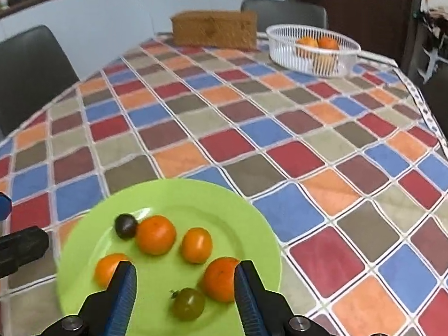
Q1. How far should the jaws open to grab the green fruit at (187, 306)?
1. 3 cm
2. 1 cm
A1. 1.

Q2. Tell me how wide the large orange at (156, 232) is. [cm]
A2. 4 cm

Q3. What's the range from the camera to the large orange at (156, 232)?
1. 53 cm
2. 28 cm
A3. 2.

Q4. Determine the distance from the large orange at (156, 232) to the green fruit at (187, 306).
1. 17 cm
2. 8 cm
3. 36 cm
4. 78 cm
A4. 2.

